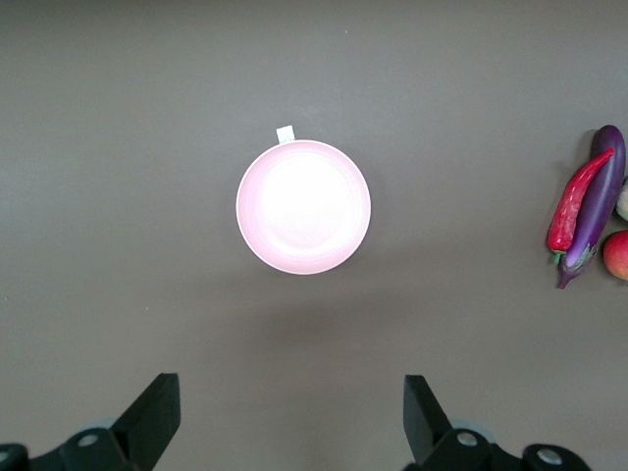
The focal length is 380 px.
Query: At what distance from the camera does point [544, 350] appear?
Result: Around 61.9 cm.
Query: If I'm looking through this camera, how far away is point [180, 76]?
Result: Around 55.6 cm.
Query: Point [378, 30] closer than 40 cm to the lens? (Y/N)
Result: N.
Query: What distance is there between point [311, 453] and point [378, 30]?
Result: Estimated: 68.2 cm.
